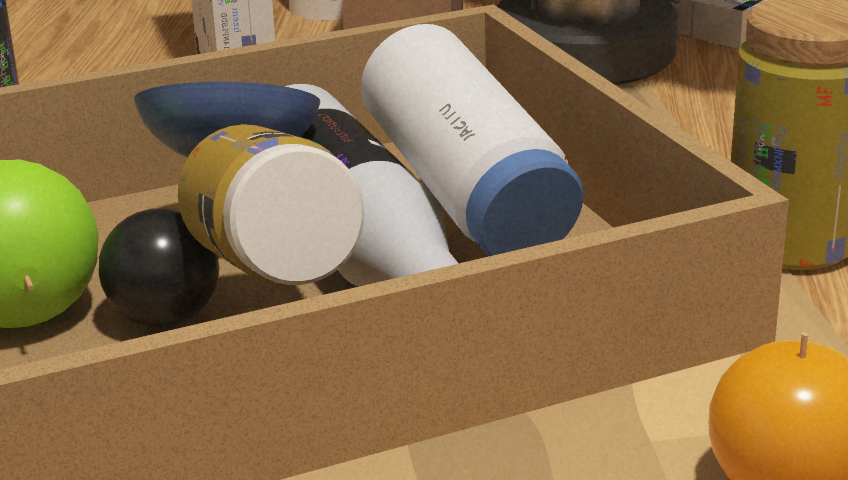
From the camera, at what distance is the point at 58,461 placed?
0.573m

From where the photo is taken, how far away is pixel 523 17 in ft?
3.314

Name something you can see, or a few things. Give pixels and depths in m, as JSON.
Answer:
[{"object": "ball", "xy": [156, 269], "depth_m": 0.690}]

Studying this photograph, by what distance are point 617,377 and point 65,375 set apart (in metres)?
0.246

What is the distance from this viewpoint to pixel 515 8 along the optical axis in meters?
1.027

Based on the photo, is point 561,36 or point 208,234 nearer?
point 208,234

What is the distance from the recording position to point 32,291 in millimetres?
692

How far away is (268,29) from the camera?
3.200 ft

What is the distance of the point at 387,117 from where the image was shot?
0.756m

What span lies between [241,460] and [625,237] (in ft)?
0.608

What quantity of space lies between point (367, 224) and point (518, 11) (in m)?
0.355

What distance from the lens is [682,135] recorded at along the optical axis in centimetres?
73.2

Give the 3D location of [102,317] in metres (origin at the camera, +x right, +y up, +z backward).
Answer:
(-0.157, -0.038, -0.734)

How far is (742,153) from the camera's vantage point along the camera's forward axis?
752 mm

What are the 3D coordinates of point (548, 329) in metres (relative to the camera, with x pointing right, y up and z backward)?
(0.053, -0.038, -0.643)

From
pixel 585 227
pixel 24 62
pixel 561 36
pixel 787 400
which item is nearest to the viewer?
pixel 787 400

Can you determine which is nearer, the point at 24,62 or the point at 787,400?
the point at 787,400

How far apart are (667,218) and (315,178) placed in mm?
154
